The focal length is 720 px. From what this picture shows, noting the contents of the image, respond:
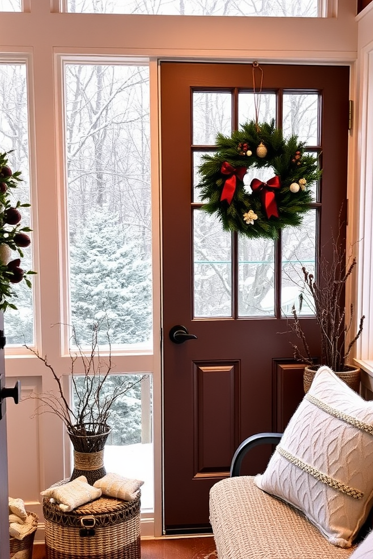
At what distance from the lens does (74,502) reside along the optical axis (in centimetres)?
292

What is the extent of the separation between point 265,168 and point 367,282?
0.71m

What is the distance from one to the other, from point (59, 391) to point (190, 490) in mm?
792

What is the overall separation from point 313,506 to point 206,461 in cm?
126

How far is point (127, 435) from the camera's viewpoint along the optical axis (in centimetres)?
351

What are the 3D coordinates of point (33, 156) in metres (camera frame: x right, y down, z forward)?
(-0.70, -0.56, 3.35)

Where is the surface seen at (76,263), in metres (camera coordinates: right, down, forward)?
(-0.52, -0.07, 3.44)

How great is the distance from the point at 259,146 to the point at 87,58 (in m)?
0.89

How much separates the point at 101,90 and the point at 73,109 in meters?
0.16

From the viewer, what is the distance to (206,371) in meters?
3.43

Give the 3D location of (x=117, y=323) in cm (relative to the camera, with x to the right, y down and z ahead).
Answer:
(-33, 21, 347)

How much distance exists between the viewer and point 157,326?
341cm

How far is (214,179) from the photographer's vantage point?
10.8 ft

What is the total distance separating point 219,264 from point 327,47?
112 cm

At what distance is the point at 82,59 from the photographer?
11.0 ft

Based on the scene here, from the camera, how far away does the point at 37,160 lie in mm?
3341

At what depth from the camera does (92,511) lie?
115 inches

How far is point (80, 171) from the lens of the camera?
3.41 meters
